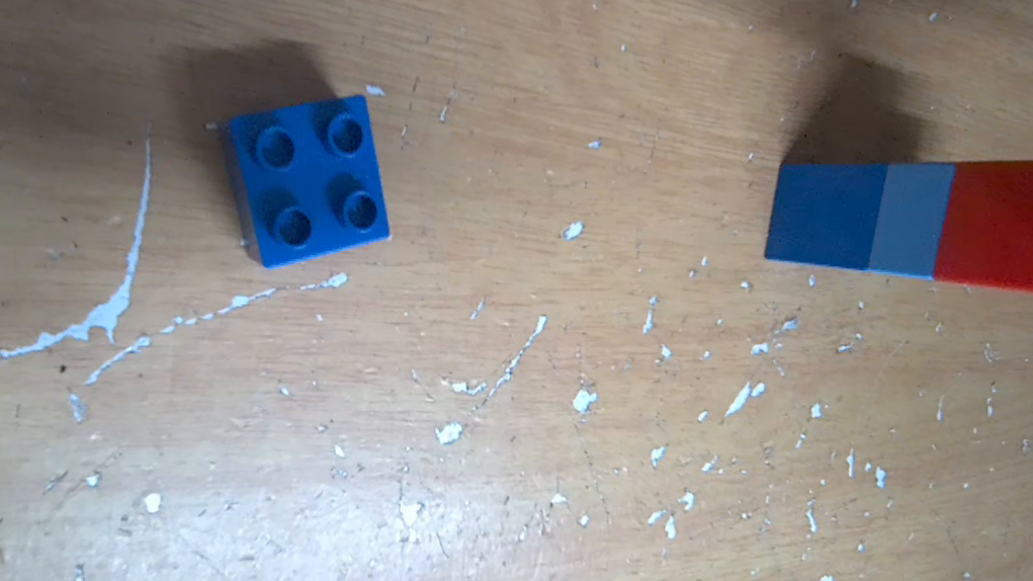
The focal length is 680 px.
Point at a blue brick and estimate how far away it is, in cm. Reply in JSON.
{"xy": [304, 167], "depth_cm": 15.4}
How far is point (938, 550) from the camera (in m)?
0.35
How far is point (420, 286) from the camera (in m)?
0.20
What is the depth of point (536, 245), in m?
0.21
